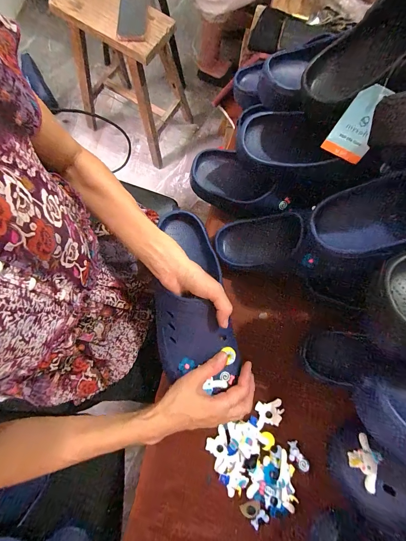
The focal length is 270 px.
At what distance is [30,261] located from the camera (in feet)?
0.83

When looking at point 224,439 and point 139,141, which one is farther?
point 139,141

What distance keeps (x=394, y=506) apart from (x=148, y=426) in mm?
317

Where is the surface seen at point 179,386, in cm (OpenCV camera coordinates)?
(-3.4, 15.0, 37.1)

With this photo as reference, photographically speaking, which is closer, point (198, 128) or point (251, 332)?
point (251, 332)

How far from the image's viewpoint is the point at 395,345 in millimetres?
404

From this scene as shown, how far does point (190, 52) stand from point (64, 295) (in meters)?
1.61

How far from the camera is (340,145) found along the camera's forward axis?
1.081ft

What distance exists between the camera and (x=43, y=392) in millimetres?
482

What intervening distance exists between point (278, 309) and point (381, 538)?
0.968 ft

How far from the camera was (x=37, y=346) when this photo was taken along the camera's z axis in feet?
1.00

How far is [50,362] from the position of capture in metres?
0.35

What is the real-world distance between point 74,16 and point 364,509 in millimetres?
1285

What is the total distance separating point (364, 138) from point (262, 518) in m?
0.55

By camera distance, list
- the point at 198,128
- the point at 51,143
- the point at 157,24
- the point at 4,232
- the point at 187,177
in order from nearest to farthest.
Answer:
1. the point at 4,232
2. the point at 51,143
3. the point at 157,24
4. the point at 187,177
5. the point at 198,128

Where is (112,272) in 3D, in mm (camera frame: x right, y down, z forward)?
(-170, -1, 495)

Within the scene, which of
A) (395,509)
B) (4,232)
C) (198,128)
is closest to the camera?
(4,232)

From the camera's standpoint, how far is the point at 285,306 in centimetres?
47.7

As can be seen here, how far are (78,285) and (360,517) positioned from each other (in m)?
0.47

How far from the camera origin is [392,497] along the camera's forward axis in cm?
37.3

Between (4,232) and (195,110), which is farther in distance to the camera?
(195,110)

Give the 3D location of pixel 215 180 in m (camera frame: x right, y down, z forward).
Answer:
(0.021, -0.172, 0.486)

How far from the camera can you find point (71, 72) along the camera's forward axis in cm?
134.2
